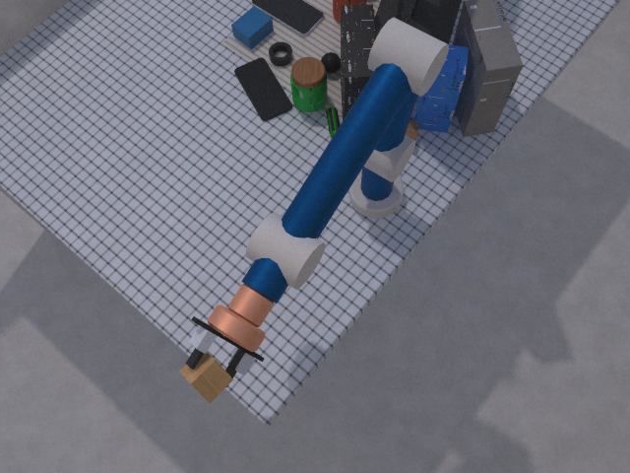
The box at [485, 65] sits 1013 mm from the camera.
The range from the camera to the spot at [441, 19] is 1303 mm.
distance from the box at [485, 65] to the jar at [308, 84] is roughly 329 mm
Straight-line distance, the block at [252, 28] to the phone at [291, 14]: 106 mm.
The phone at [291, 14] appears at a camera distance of 1324 mm.
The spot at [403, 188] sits 1128 mm from the camera.
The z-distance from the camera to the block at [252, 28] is 1276 mm.
